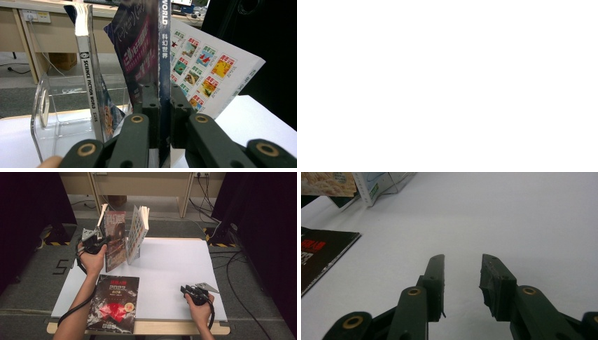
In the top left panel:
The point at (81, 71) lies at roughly 1.772 m from the camera.
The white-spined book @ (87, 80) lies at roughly 0.118 m from the camera.
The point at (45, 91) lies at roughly 0.254 m from the camera.
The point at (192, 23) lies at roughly 1.571 m from the camera.
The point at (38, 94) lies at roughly 0.220 m from the camera.
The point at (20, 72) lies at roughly 1.561 m from the camera.
